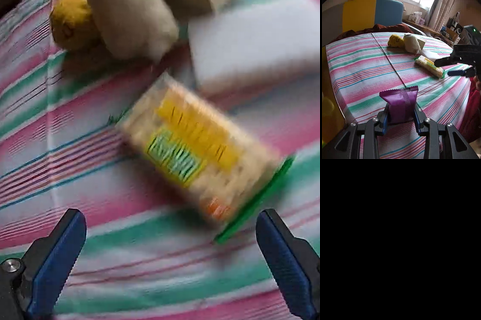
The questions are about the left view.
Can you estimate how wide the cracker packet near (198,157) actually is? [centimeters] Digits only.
4.9
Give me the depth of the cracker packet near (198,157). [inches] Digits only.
5.5
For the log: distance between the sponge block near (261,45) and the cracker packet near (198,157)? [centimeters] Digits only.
7.9
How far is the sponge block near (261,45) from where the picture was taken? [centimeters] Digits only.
14.8
